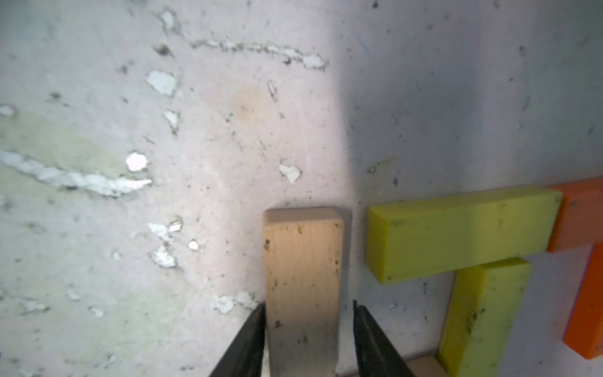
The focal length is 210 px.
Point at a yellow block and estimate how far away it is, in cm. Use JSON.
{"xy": [488, 286], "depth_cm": 10.1}
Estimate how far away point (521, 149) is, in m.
0.102
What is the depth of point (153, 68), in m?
0.066
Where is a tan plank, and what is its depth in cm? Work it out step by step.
Position in the image: (302, 232)
Endpoints: (266, 292), (339, 292)
Size in pixels = 339 - 266 = 73 px
Real size ~ 2.6 cm
Distance from the camera = focal length * real size / size in pixels = 210 * 2.6 / 73 = 7.5 cm
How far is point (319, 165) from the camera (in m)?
0.084
